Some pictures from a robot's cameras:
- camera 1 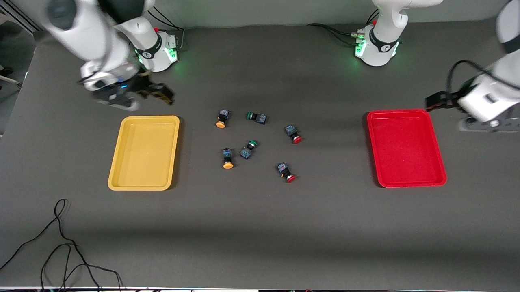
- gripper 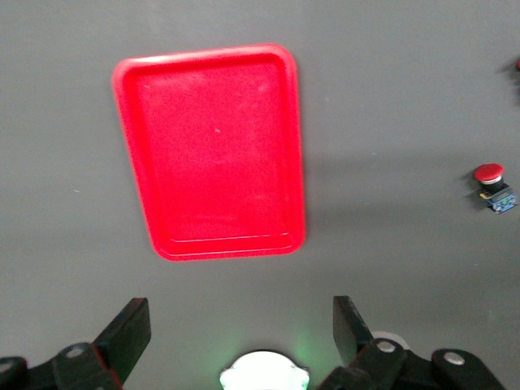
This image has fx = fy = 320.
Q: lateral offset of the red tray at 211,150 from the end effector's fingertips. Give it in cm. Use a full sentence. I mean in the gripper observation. The side-to-side move that centers the gripper on the red tray at 211,150 is 7.3 cm to the left.
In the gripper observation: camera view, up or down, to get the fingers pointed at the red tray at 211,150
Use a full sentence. In the gripper's camera frame, the direction toward the red tray at 211,150 is up.
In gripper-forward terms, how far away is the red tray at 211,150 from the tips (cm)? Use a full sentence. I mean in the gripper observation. Only counting the approach direction, the red tray at 211,150 is forward of the fingertip plane by 36.0 cm.
